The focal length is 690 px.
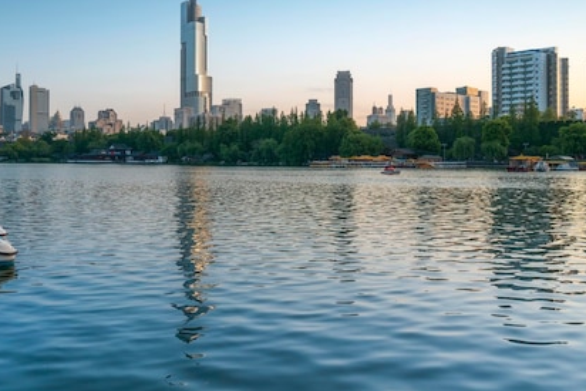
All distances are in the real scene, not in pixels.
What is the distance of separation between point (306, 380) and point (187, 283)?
10.0 metres

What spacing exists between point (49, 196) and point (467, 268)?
4948 cm

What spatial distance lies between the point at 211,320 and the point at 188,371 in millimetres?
4157

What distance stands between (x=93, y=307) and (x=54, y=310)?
101 cm

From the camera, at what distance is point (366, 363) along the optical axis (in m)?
14.0

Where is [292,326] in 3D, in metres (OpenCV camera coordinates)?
(-0.03, 3.14, 16.84)

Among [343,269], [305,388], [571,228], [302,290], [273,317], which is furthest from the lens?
[571,228]

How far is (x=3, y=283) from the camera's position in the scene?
21727 mm

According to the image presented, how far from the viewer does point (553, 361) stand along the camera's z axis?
47.3 ft

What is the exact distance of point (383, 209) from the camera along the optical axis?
52344 millimetres

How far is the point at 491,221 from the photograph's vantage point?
4367cm

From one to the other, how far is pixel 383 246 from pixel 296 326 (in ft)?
50.1

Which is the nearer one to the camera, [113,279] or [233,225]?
[113,279]

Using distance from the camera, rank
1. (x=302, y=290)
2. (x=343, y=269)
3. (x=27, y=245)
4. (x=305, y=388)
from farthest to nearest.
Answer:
(x=27, y=245), (x=343, y=269), (x=302, y=290), (x=305, y=388)

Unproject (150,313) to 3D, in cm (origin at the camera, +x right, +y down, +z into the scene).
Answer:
(-374, 309, 1798)

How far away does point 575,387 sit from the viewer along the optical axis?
12897mm

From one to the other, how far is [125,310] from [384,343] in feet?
22.9

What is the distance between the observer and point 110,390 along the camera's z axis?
12001 mm

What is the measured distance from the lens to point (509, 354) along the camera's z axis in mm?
14865

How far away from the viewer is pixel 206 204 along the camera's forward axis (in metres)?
57.4

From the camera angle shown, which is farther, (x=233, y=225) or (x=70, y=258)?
(x=233, y=225)

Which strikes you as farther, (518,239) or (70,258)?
(518,239)

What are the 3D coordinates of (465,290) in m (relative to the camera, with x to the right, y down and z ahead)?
(5.18, 2.86, 21.49)
